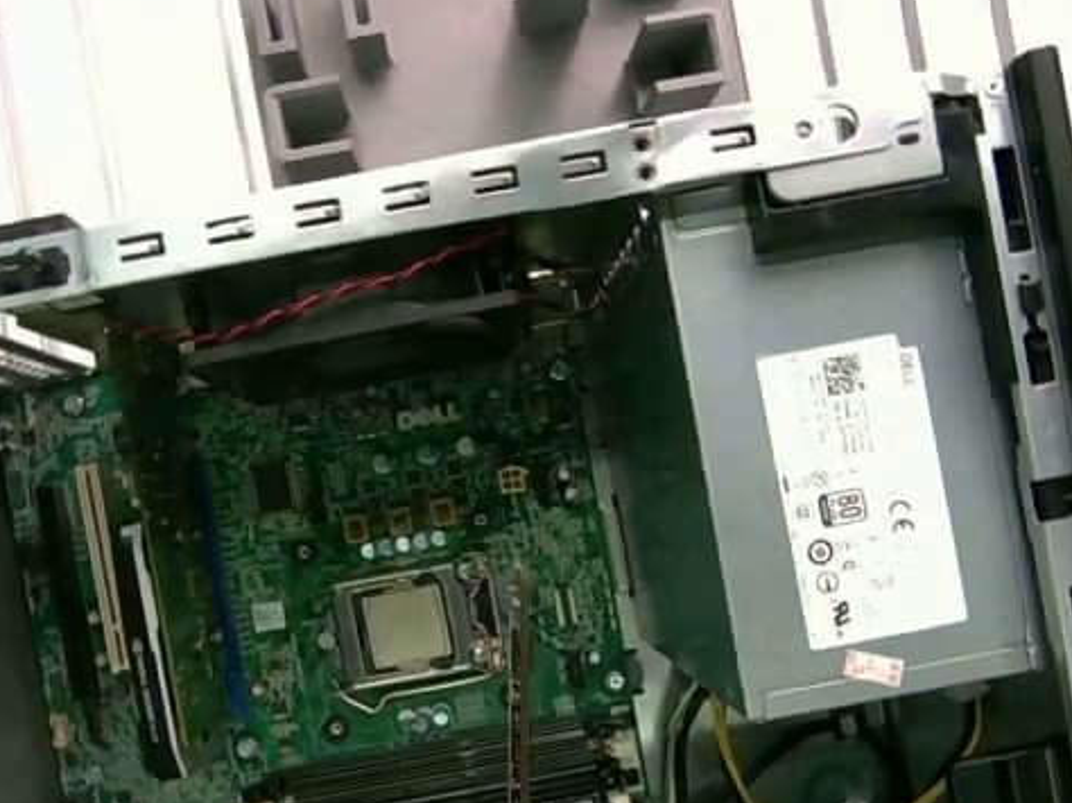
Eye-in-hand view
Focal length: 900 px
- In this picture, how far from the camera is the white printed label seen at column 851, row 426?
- From where the picture was taken, the white printed label seen at column 851, row 426 is about 23.3 cm away.
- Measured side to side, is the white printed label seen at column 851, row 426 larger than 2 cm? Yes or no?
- yes
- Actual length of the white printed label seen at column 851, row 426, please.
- A ruler laid along the white printed label seen at column 851, row 426 would read about 7.8 cm.
